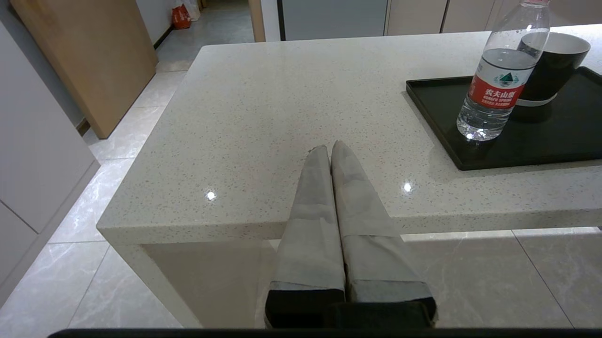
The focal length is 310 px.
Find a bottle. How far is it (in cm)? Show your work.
Pixel: (498, 80)
Opposite edges: (481, 57), (527, 81)
Apparent span = √((527 - 481)² + (81 - 57)²) = 52 px
Real span ≈ 6.4 cm
Distance = focal length · real span / apparent span = 310 · 6.4 / 52 = 38.2 cm
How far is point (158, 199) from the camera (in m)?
0.38
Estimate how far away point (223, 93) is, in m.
0.58
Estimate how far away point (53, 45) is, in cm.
133.5
